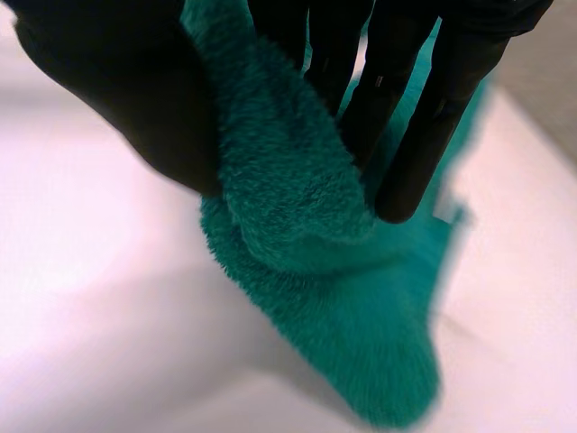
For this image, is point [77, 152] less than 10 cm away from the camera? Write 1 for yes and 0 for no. 0
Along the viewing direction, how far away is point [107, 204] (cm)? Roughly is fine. 23
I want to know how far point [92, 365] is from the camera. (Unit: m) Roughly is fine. 0.18
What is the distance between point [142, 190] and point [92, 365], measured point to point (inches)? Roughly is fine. 4
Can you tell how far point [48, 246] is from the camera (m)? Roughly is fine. 0.20
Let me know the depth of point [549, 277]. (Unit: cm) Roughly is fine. 36
